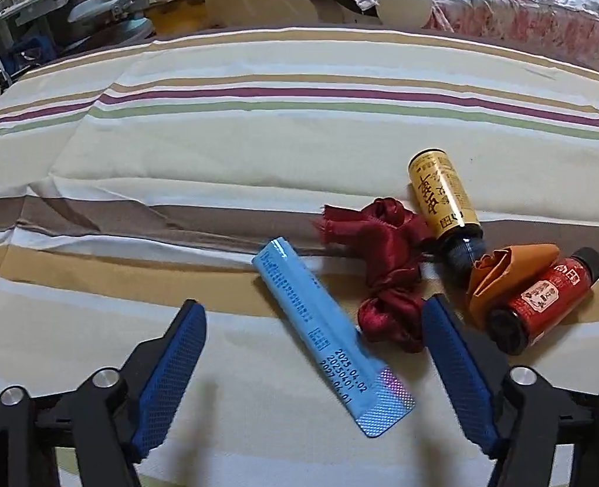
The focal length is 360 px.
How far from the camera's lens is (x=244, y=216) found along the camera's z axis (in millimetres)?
182

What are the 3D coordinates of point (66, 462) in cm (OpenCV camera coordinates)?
(-10.0, 9.6, 10.9)

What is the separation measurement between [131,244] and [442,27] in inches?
23.13

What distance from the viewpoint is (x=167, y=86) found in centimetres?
26.9

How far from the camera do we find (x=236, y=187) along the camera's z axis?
0.195 meters

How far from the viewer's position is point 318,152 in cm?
20.9

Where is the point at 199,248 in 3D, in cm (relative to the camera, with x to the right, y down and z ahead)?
(-4.9, 0.3, 17.2)

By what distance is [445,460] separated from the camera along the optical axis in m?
0.110

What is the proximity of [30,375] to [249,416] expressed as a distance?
4.40 inches

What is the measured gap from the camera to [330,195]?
18.8 cm

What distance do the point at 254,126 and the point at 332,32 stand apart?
0.176 metres

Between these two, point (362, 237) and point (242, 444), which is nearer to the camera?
point (242, 444)

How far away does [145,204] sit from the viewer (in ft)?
0.626

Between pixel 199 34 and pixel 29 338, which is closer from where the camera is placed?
pixel 29 338

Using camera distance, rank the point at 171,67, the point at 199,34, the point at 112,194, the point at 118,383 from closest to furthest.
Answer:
the point at 118,383 → the point at 112,194 → the point at 171,67 → the point at 199,34

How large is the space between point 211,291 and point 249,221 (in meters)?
0.042

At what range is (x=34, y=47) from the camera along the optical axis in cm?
128.2

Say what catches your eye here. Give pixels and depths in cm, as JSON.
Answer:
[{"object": "dark red fabric scrap", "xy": [388, 267], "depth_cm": 13.7}, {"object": "gold bottle", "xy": [443, 197], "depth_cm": 15.8}, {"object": "blue packet", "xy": [329, 332], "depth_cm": 13.8}, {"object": "red bottle", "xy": [546, 299], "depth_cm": 12.0}, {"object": "orange folded paper", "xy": [511, 267], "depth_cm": 11.7}]
